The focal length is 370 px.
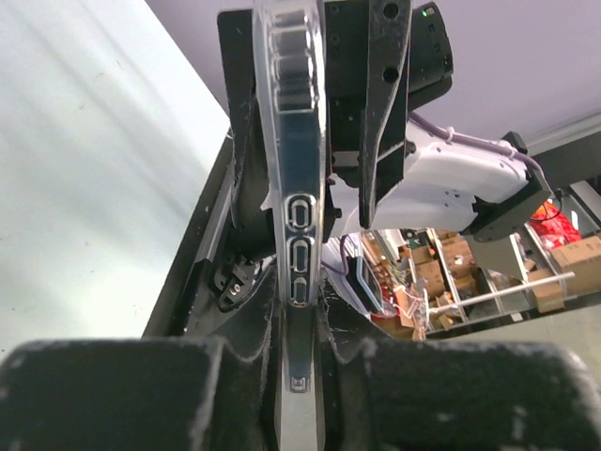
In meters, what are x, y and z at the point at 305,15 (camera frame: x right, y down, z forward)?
(0.000, -0.040, 0.069)

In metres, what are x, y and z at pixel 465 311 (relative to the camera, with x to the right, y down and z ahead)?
(1.915, 0.983, 4.327)

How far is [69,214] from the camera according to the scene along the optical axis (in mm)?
305

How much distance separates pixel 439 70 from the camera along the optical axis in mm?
268

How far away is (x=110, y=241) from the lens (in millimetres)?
333

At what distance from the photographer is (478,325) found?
427.6 cm

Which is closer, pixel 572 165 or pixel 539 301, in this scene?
pixel 572 165

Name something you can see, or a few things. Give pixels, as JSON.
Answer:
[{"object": "clear case", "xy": [293, 216]}]

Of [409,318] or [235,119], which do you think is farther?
[409,318]

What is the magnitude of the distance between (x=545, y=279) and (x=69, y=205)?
479.5 centimetres

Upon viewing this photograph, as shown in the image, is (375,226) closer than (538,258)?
Yes

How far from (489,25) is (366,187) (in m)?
0.582

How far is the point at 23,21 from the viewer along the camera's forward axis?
33.0cm

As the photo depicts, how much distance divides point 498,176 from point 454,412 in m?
0.426

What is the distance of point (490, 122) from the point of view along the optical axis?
72.3 cm

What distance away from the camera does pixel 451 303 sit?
4.320 metres

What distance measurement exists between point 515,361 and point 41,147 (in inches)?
14.55

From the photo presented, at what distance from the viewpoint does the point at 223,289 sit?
0.441 meters
